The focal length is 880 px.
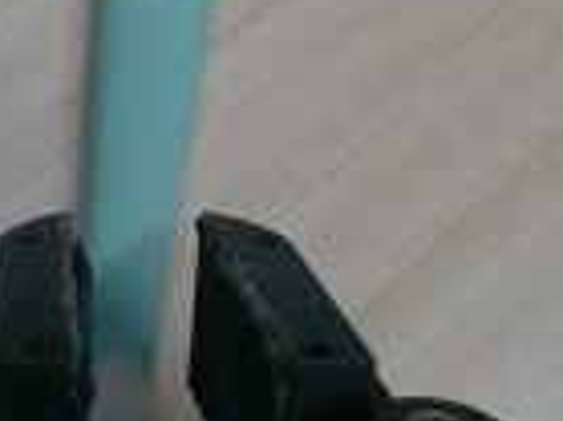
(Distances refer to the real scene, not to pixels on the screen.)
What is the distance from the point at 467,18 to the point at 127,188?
79 millimetres

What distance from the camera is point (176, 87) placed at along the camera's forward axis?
13.5 cm

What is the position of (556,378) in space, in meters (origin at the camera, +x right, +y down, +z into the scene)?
(0.038, 0.024, 0.140)

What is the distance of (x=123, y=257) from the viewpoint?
10.5 cm

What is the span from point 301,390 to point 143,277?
0.113 ft

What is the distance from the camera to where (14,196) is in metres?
0.12

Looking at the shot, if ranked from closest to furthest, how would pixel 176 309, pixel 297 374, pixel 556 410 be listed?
pixel 297 374 < pixel 176 309 < pixel 556 410

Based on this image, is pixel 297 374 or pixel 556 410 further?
pixel 556 410

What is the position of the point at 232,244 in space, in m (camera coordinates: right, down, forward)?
(-0.005, 0.004, 0.093)

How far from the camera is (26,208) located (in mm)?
123

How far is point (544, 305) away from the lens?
144 mm

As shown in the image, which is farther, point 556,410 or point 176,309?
point 556,410

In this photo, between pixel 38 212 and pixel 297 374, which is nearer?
pixel 297 374

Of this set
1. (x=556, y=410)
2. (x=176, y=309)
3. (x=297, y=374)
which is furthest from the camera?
(x=556, y=410)

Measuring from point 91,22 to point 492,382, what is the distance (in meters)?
0.08

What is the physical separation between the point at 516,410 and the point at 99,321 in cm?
6.5

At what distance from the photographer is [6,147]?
0.13m

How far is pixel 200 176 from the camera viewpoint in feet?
0.44

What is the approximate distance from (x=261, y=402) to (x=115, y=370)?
26mm

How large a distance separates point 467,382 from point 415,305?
0.01 m

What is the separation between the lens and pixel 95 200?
113 millimetres

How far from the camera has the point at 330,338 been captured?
7.9 cm

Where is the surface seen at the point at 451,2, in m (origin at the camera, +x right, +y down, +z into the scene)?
(0.028, -0.036, 0.165)
